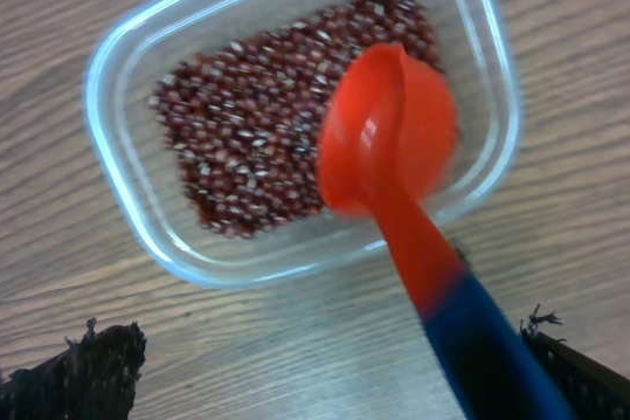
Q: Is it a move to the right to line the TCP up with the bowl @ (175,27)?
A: no
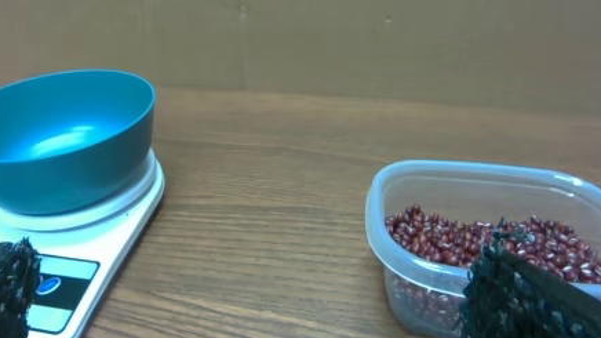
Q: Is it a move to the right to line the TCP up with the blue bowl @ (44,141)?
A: no
